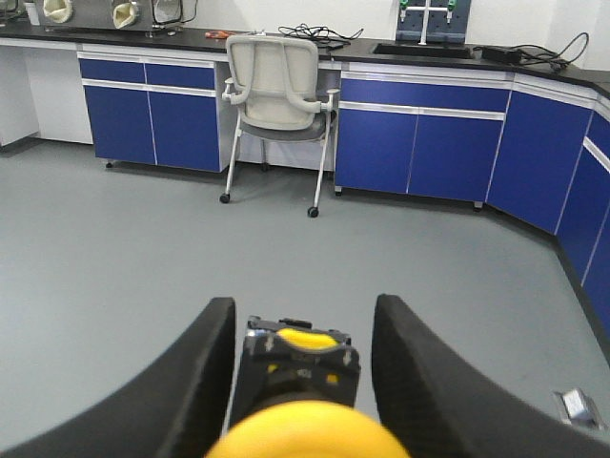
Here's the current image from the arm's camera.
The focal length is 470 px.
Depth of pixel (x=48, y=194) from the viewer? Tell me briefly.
Maybe 2.56 metres.
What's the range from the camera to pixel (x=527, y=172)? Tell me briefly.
It's 2.21 metres away.
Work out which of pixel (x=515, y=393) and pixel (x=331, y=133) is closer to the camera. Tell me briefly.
Pixel (x=515, y=393), I think.
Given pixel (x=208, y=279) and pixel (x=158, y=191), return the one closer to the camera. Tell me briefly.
Pixel (x=208, y=279) is the nearer one.
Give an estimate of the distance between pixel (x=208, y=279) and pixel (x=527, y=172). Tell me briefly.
About 1.53 metres apart.
